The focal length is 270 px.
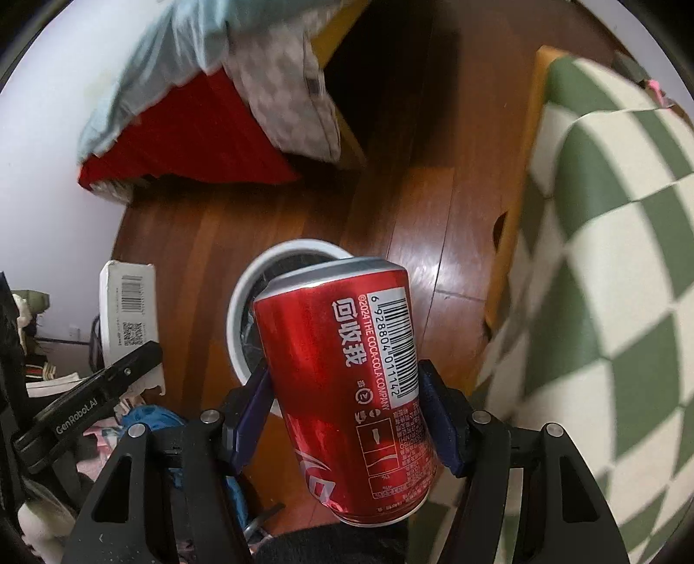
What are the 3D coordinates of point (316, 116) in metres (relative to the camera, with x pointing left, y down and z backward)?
(0.051, -0.312, -0.391)

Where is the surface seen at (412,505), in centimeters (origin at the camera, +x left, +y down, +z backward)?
(-2.8, 8.8, -8.4)

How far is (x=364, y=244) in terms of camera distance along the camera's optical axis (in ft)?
2.091

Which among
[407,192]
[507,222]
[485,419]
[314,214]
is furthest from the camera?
[314,214]

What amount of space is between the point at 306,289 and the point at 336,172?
704 millimetres

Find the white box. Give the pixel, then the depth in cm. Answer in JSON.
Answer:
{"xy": [128, 317], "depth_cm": 15.7}

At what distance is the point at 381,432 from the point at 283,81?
1.510 feet

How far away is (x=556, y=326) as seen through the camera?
0.125 metres

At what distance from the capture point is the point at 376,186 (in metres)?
0.648

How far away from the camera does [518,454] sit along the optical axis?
5.9 cm

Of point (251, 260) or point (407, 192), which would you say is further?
point (251, 260)

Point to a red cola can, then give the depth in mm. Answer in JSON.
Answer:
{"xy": [347, 391], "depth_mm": 83}

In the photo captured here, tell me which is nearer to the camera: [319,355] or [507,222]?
[319,355]

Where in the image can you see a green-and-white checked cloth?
(607,260)

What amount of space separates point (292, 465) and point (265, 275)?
54.3cm

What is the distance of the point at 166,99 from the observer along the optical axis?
353 mm

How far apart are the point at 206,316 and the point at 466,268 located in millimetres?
788

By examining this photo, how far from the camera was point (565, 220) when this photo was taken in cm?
13.0

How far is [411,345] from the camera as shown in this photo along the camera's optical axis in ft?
0.313

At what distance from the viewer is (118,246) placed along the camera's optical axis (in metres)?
1.210
